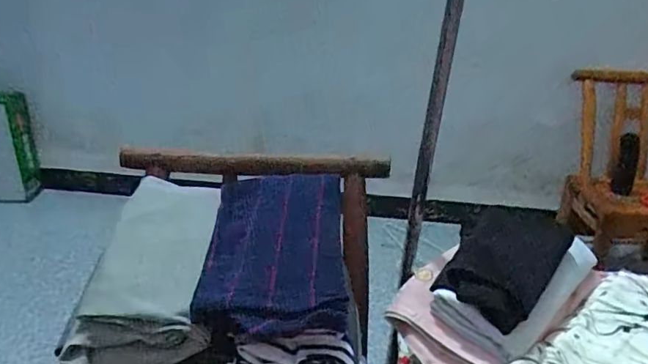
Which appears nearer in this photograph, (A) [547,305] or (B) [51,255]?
(A) [547,305]

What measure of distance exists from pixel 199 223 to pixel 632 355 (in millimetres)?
517

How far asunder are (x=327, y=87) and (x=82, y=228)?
3.642ft

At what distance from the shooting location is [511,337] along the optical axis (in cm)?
55.8

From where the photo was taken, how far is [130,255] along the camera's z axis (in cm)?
55.8

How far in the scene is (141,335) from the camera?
49.4cm

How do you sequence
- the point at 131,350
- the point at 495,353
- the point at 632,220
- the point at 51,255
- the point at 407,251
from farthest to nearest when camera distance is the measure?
the point at 51,255, the point at 632,220, the point at 407,251, the point at 495,353, the point at 131,350

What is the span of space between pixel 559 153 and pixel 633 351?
4.364 feet

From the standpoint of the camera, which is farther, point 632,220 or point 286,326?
point 632,220

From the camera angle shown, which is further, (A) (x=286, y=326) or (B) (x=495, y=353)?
(B) (x=495, y=353)

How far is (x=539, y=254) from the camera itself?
23.63 inches

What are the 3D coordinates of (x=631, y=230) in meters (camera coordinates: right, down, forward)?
(0.849, 0.133, 1.377)

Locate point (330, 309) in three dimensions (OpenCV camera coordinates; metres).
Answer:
(0.007, 0.130, 0.511)

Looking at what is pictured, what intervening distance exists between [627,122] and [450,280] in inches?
44.97

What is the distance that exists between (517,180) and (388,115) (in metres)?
0.835

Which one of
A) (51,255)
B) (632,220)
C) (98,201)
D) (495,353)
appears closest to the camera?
(495,353)

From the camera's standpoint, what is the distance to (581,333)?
58.9 centimetres

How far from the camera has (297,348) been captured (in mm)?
526

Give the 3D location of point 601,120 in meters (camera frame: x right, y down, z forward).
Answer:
(0.811, -0.180, 1.455)

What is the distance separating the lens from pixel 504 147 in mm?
1728

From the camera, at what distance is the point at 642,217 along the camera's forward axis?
1.365 m

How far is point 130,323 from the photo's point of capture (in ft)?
1.615

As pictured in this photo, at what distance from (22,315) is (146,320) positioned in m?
1.022
